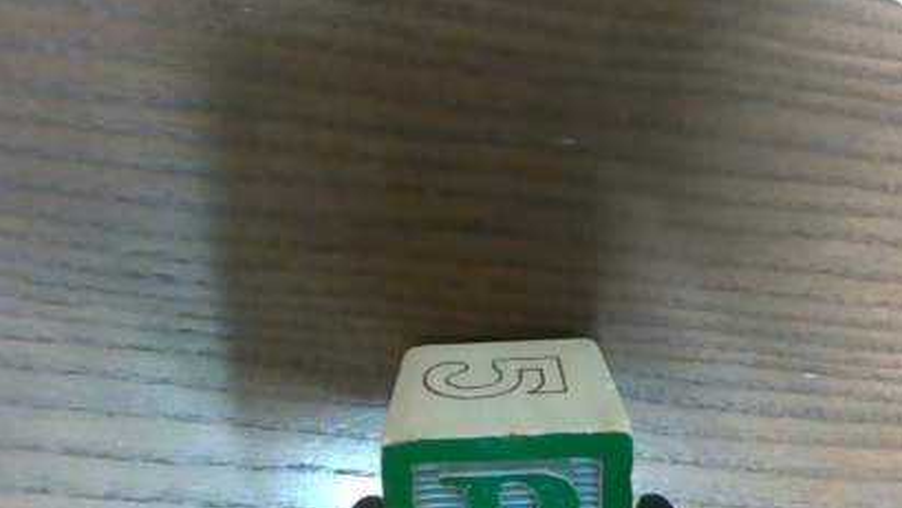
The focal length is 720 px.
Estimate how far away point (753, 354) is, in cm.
12.0
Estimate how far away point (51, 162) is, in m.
0.101
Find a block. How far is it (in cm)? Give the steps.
Position in the image: (508, 440)
Edge pixels: (385, 489), (629, 478)
Apparent size = sqrt((629 - 385)^2 + (489 - 478)^2) = 244 px
Physical size: about 2.9 cm
Distance from the camera = focal length * physical size / apparent size = 720 * 2.9 / 244 = 8.6 cm
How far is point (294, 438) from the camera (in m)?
0.114
